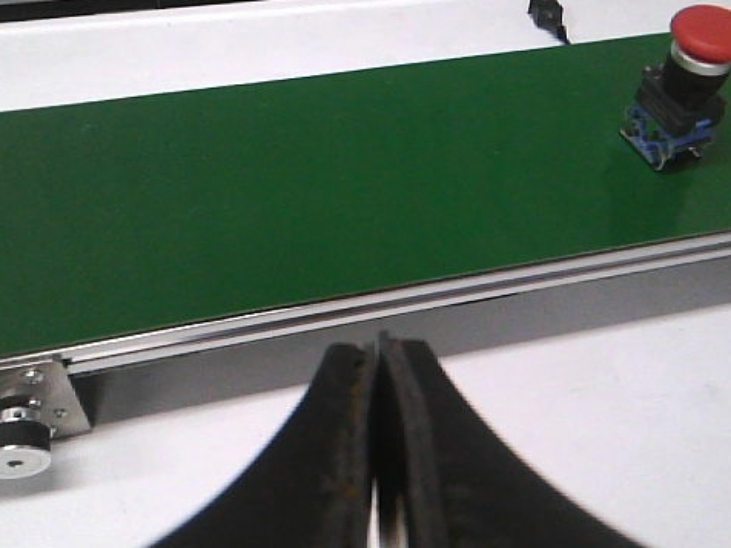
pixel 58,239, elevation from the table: 68 millimetres.
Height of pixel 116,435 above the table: 0 millimetres.
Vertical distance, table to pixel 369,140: 69 millimetres.
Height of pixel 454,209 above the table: 70 millimetres.
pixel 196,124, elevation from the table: 69 millimetres.
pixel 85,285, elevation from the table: 69 millimetres.
